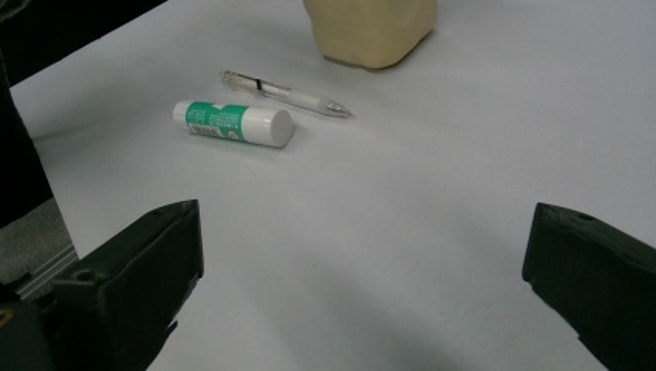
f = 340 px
I'd like to know the width of the glue stick.
2 centimetres
Would you say the slim frosted pen or the glue stick is farther from the camera?
A: the slim frosted pen B: the glue stick
A
What's the 3D distance the slim frosted pen at (237, 81) to the glue stick at (256, 125)?
A: 2 centimetres B: 9 centimetres C: 4 centimetres
B
